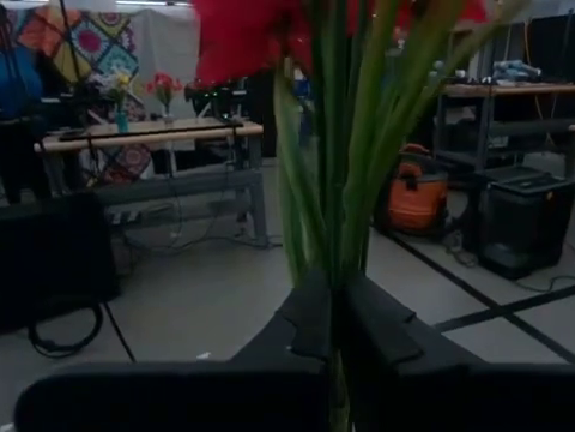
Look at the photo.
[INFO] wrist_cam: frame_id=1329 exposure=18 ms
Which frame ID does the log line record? The log line records frame ID 1329.
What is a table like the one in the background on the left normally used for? It is used for holding things at a handy height while people work.
From the camera's point of view, is pixel column 272, row 267 more than 630 cm away? Reply YES or NO. NO
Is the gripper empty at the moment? No, it is holding a bunch of stems.
I need to know which is nearer the camera, pixel column 16, row 399 or pixel column 520, row 222. Reply in plain English. The nearer one is pixel column 16, row 399.
The stems @ column 331, row 180 — depth? Reply in plain English. Looks like 10 cm.
If you measured from the camera, would pixel column 161, row 348 or pixel column 234, row 102 be closer? Reply in plain English. Pixel column 161, row 348.
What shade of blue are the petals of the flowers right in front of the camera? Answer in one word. Red.
